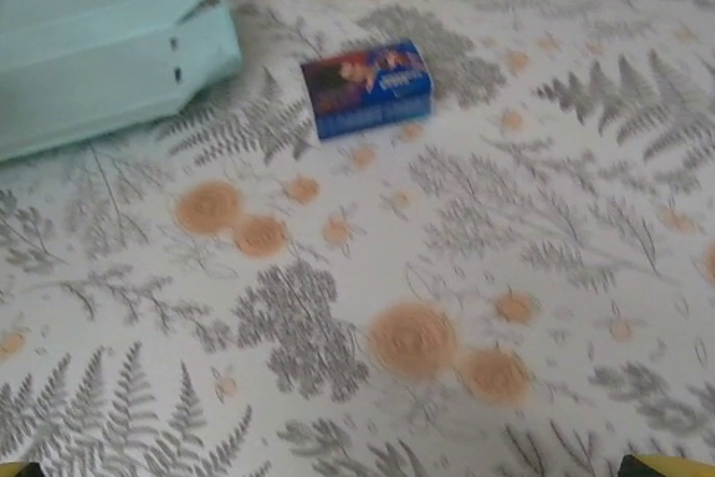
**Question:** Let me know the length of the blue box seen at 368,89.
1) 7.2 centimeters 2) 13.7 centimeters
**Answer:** 1)

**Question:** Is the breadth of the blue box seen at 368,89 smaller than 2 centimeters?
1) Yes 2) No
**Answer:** 2)

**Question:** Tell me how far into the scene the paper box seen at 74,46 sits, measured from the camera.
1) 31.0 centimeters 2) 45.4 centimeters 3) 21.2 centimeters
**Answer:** 2)

